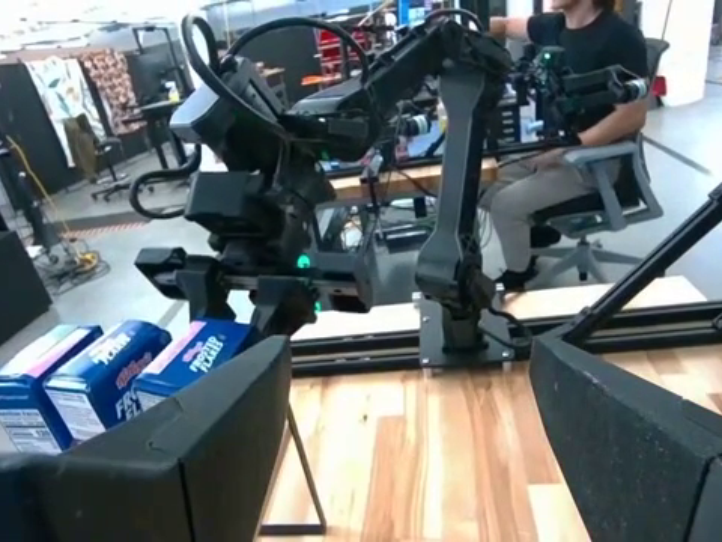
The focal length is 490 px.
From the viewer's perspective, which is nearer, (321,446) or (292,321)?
(292,321)

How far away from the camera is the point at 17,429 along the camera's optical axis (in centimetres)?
33.3

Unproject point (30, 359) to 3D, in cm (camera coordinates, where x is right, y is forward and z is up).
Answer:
(-22.5, 33.4, -6.0)

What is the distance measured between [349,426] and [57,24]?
16.709 ft

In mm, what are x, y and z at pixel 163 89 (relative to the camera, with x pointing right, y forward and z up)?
(-2100, 5225, 1927)

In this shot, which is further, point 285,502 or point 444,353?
point 444,353

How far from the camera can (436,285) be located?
0.617 m

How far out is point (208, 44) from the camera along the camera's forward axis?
1.150 feet

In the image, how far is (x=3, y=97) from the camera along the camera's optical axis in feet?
13.835

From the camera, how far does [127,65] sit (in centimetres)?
483.8

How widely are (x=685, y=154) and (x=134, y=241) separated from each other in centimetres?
464.3

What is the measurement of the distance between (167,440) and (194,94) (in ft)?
1.203

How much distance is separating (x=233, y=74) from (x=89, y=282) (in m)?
3.888

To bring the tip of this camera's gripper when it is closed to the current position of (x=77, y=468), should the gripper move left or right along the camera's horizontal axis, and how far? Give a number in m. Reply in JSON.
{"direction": "left", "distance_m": 0.038}

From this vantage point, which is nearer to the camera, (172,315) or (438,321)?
(438,321)

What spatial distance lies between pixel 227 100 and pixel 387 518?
409 mm

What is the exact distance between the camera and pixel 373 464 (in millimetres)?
546

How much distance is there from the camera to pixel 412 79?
492 mm

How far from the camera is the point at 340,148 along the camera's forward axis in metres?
0.422

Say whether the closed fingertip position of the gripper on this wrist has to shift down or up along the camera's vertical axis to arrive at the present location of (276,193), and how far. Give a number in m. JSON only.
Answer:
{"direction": "up", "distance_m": 0.074}

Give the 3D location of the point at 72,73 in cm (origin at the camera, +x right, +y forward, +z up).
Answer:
(-265.3, 453.4, 182.3)

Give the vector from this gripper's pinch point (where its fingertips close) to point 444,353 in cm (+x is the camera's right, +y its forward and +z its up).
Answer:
(10.3, 56.3, -9.4)

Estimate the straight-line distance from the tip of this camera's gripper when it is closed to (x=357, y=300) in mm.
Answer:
251

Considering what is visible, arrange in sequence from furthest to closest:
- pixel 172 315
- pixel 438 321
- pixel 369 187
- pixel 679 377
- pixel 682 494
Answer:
pixel 172 315
pixel 369 187
pixel 438 321
pixel 679 377
pixel 682 494

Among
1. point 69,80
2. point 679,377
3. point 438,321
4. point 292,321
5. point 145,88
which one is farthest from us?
point 145,88

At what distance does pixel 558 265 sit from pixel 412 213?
42.16 inches

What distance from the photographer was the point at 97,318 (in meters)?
3.127
